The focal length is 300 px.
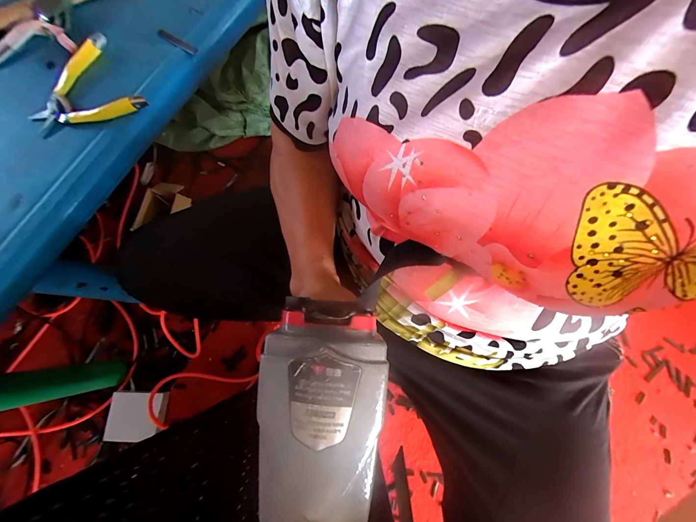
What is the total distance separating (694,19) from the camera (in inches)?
3.99

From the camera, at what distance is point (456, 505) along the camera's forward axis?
291 mm

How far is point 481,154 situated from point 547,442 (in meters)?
0.300

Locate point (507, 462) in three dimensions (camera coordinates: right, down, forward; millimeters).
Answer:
(158, 199, 298)

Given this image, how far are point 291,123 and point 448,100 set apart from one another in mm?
168

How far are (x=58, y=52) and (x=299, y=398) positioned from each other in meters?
0.568

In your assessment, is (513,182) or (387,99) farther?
(387,99)

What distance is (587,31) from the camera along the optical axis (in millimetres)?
118

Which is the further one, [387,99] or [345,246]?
[345,246]

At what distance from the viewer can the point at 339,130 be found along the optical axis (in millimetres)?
228

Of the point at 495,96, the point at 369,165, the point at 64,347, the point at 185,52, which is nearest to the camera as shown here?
the point at 495,96

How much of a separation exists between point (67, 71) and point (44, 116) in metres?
0.064

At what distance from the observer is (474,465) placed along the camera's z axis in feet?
0.986

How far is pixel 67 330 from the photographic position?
767 millimetres

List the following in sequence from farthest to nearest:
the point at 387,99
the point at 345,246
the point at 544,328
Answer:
the point at 345,246 > the point at 544,328 > the point at 387,99

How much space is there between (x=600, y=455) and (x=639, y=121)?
0.343 metres

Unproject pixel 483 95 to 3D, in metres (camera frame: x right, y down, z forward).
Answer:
(0.067, -0.082, 0.149)

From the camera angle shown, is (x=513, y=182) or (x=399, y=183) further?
(x=399, y=183)

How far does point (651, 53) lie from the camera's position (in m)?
0.110

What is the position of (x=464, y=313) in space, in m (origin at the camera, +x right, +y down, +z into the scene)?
(0.099, 0.045, 0.255)

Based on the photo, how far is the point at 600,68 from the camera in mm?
120

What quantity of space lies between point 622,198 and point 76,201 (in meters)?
0.475

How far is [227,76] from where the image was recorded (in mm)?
785
